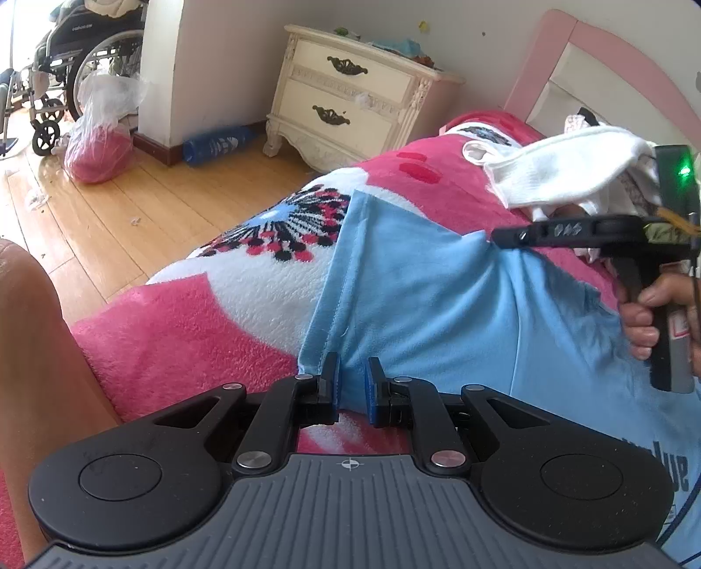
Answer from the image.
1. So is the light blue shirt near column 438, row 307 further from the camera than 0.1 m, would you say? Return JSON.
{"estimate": true}
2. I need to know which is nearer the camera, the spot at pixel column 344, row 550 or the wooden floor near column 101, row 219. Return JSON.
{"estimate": "spot at pixel column 344, row 550"}
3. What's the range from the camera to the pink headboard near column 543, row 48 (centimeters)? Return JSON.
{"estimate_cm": 77.2}
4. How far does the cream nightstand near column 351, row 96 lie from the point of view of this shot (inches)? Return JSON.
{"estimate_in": 35.7}
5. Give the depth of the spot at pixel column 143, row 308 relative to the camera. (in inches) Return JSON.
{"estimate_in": 6.0}
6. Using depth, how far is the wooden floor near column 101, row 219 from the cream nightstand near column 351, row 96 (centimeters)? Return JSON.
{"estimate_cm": 86.2}
